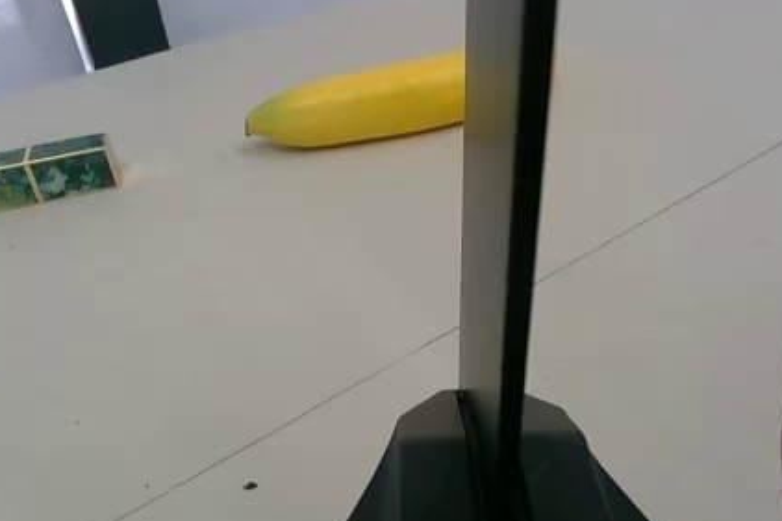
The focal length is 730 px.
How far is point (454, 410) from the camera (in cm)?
8.3
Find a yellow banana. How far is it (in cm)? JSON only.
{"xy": [417, 95], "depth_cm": 33.6}
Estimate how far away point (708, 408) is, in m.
0.194
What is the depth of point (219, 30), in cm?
65.2
